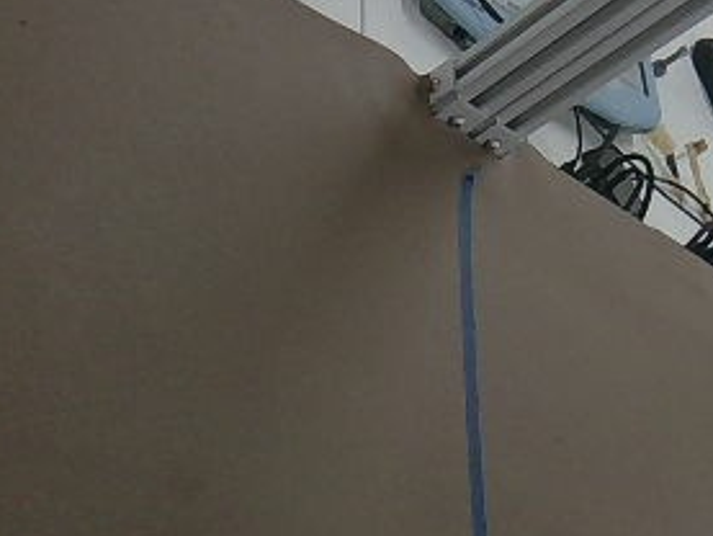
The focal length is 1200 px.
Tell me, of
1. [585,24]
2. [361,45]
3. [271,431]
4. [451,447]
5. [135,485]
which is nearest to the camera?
[135,485]

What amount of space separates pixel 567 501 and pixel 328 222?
0.212m

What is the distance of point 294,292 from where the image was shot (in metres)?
0.602

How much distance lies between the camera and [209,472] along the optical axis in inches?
20.43

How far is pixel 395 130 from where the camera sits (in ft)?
2.347

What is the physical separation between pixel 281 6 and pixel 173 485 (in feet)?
0.999

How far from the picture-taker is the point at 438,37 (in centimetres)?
99.0

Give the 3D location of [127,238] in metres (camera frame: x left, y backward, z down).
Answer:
(0.101, -0.548, -0.012)

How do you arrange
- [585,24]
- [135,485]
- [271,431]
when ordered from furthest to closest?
[585,24] > [271,431] > [135,485]

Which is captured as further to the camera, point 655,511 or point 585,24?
point 655,511

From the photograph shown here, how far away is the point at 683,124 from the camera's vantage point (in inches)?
48.98

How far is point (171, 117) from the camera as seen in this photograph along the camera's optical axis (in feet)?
1.962

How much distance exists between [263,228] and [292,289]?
34mm

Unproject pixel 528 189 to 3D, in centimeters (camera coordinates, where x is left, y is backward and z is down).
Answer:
(-11.3, -78.7, -5.1)

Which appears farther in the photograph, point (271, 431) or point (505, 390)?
point (505, 390)

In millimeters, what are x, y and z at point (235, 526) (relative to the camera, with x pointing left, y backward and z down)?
(52, -515, 112)

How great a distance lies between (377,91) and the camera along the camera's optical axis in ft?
2.360

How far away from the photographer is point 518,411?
68.2cm

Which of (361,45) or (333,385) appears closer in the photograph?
(333,385)

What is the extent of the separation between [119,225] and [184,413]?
0.294 ft

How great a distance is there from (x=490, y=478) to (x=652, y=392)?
19.6 centimetres

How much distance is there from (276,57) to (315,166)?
65 mm

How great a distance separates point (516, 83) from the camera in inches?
28.27
